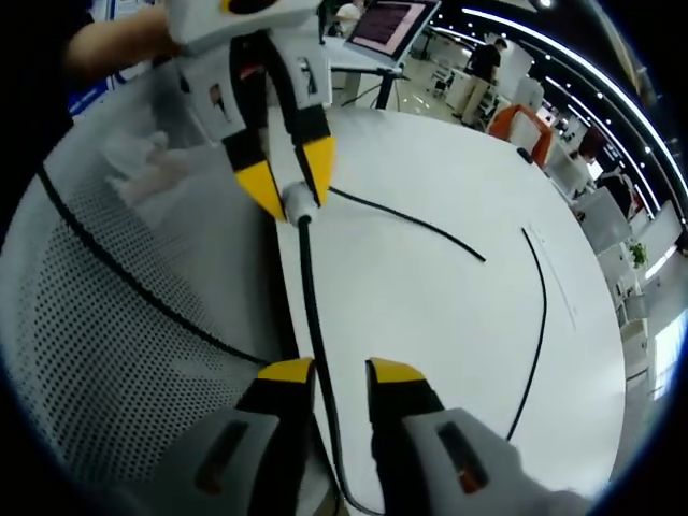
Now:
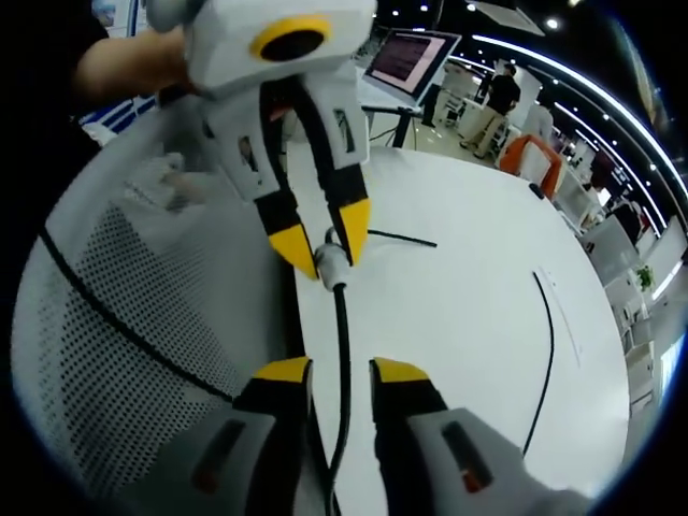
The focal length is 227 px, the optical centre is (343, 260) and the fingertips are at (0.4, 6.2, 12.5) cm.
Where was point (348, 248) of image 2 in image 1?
[314, 186]
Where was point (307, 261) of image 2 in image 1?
[274, 199]
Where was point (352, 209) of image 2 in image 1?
[315, 146]
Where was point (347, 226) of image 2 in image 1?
[311, 162]
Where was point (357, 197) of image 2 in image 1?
[320, 134]
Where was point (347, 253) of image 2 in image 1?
[314, 192]
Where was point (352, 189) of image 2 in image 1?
[315, 128]
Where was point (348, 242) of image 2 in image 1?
[313, 179]
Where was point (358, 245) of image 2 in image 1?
[324, 183]
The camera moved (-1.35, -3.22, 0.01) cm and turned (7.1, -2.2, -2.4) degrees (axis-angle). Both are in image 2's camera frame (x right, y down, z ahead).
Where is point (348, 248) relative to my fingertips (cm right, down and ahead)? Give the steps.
Same point in image 1: (314, 186)
Lens distortion: too large to triangulate
Estimated depth ~ 15.0 cm
Right of the camera = (x - centre x) * depth / focal length = (348 - 343) * 15.0 / 227 = 0.3 cm
Down from the camera = (y - centre y) * depth / focal length = (248 - 260) * 15.0 / 227 = -0.8 cm
Offset = (right, down, depth) - fingertips = (0.3, -0.8, 15.0) - (0.4, 6.2, 12.5) = (-0.1, -7.0, 2.5) cm
Would the fingertips close on that exact spot? no
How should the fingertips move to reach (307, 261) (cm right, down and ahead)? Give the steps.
Same point in image 1: (274, 199)
Lens distortion: too large to triangulate
Estimated depth ~ 14.6 cm
Right of the camera = (x - centre x) * depth / focal length = (307 - 343) * 14.6 / 227 = -2.3 cm
Down from the camera = (y - centre y) * depth / focal length = (261 - 260) * 14.6 / 227 = 0.1 cm
Offset = (right, down, depth) - fingertips = (-2.3, 0.1, 14.6) - (0.4, 6.2, 12.5) = (-2.7, -6.1, 2.1) cm
Would the fingertips close on that exact spot? no
